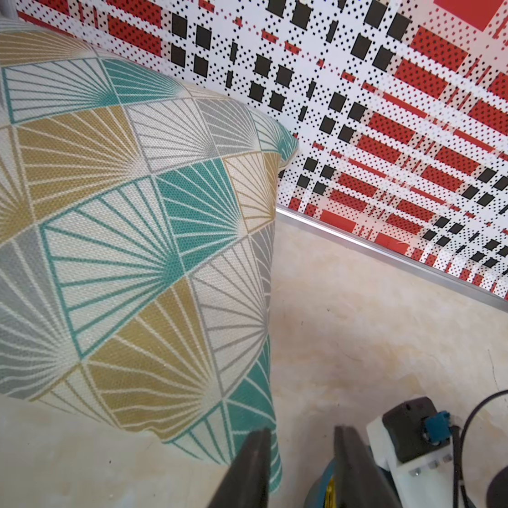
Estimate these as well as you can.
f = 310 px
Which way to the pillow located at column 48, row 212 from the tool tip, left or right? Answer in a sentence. To reach the pillow, the hand has to go left.
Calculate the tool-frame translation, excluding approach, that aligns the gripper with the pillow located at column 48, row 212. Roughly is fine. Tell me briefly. Shift 14 cm left and 4 cm up.
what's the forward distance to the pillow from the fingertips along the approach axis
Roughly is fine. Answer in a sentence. Ignoring sideways offset, the pillow is ahead of the fingertips along the tool axis by 11 cm.
